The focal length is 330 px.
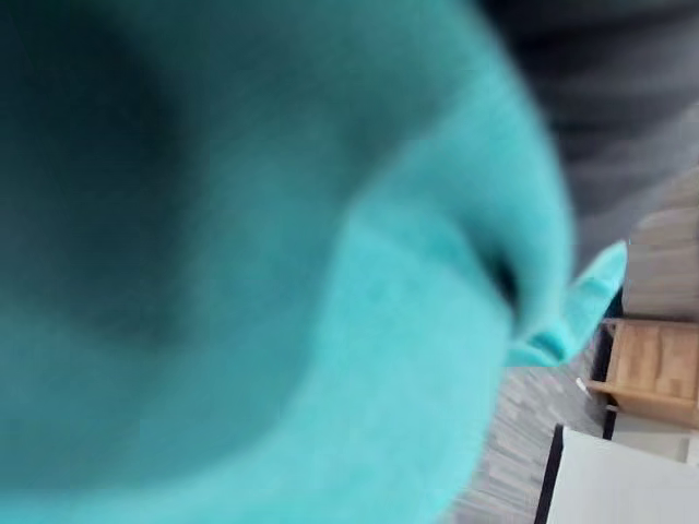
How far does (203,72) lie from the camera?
0.05 meters

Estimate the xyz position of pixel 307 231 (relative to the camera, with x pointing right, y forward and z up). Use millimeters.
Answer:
(-8, 53, 6)

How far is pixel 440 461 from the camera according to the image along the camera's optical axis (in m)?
0.07

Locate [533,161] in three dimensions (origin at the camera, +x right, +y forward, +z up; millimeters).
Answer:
(30, 56, 19)

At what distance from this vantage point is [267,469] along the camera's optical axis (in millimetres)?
52

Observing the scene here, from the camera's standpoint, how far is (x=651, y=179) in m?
0.07

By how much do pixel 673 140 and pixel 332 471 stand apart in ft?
0.29

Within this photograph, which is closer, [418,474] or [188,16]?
[188,16]

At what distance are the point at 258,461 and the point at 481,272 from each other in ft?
0.17

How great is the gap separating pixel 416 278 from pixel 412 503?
45mm

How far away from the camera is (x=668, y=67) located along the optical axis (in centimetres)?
5.2

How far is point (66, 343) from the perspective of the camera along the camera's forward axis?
0.151ft

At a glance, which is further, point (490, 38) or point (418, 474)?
point (418, 474)

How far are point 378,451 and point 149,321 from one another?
4.5 cm

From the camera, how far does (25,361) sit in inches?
1.72

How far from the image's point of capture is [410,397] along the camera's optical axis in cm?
6.3

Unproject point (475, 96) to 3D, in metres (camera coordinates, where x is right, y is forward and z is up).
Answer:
(0.018, 0.050, 0.026)

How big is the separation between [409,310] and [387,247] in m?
0.01

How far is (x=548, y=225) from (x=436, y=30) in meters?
0.04

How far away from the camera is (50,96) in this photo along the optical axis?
4.3 cm
